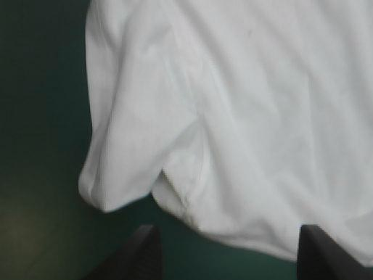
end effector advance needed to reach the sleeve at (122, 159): 139 millimetres
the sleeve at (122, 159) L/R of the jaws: left
